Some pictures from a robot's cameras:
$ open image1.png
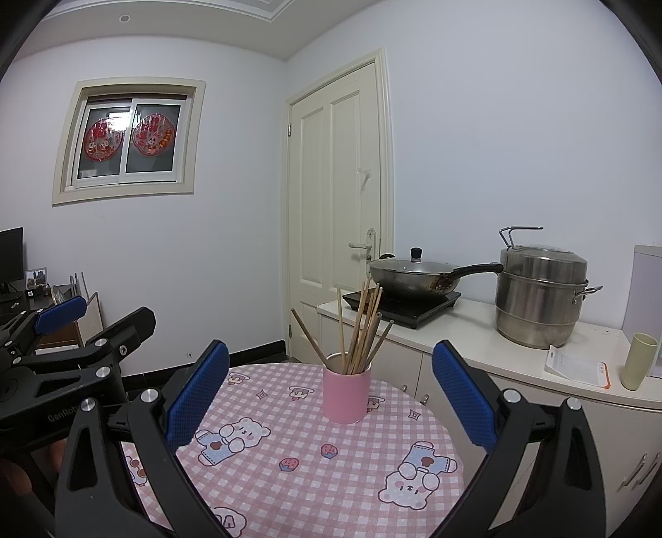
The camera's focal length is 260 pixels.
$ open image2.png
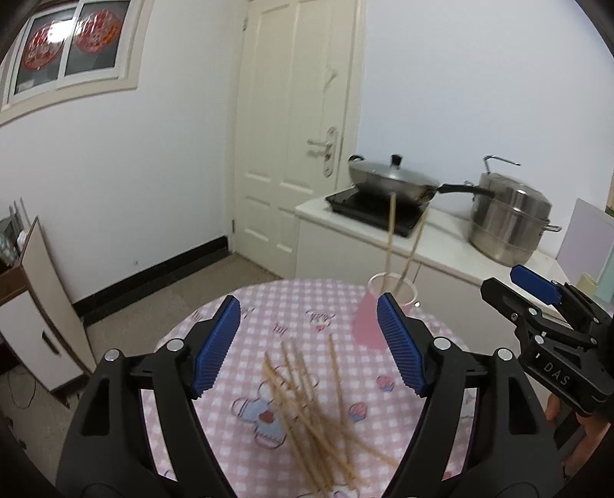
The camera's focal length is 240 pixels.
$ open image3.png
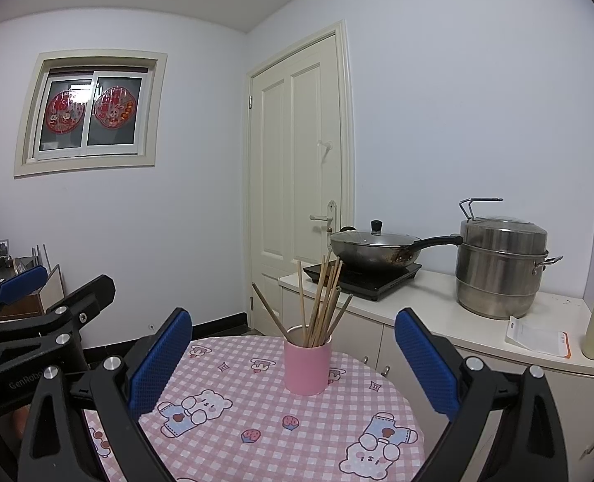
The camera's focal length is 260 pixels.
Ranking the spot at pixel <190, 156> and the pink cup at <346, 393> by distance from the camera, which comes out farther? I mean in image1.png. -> the spot at pixel <190, 156>
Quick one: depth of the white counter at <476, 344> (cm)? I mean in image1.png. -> 52.9 cm
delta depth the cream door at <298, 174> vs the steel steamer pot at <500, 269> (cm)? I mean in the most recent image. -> 97.6 cm
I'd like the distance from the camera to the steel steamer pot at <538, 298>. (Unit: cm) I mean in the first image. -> 44.0 cm
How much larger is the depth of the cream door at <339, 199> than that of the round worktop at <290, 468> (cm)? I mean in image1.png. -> 112.3 cm
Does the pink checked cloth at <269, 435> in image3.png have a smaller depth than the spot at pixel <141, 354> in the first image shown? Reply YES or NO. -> YES
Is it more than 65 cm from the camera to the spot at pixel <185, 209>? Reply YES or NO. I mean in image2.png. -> YES
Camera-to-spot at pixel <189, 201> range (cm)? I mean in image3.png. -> 161.5 cm
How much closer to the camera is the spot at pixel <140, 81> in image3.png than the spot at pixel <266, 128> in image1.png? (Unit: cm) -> 39.2 cm
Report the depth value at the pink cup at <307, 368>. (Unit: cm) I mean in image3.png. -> 37.9 cm
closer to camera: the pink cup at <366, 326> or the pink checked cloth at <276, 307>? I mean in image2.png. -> the pink cup
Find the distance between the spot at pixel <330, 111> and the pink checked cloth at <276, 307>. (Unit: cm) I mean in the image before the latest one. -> 96.4 cm
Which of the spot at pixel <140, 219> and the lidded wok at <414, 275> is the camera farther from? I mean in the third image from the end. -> the spot at pixel <140, 219>
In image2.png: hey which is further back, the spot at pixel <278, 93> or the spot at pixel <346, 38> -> the spot at pixel <278, 93>
